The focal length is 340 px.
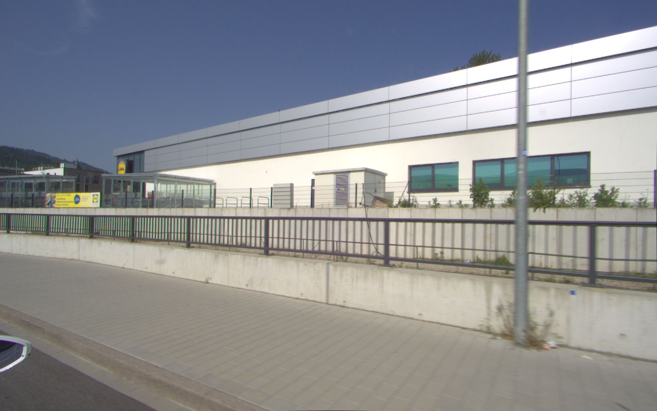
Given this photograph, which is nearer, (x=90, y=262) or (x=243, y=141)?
(x=90, y=262)

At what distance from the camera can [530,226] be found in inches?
143

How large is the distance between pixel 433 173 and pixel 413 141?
2023 mm

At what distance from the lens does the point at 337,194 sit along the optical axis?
1718cm

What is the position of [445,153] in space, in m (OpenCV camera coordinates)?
(6.06, -2.93, 17.47)

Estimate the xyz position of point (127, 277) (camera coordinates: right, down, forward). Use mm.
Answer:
(-4430, 1397, 7371)

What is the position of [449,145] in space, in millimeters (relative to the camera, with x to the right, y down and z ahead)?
(6251, -3322, 17396)

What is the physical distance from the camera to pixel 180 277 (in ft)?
24.7

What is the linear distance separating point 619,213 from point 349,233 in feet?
31.3

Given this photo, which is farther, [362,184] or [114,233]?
[362,184]

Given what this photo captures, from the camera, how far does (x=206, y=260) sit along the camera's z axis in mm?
7042

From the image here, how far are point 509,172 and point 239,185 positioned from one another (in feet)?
62.4

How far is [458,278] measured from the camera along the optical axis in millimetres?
9674

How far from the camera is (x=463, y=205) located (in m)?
14.1

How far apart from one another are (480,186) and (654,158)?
704cm

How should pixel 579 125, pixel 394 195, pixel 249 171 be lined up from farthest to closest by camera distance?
pixel 249 171
pixel 394 195
pixel 579 125

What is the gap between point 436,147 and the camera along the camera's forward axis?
17.8m

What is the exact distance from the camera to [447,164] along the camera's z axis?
17.5 metres

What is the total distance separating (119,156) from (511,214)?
40727mm

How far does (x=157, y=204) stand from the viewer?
25.7 metres

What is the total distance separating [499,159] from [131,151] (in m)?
35.9

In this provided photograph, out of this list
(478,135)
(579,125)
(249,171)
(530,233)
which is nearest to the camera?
(530,233)

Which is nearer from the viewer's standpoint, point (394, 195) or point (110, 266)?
point (110, 266)
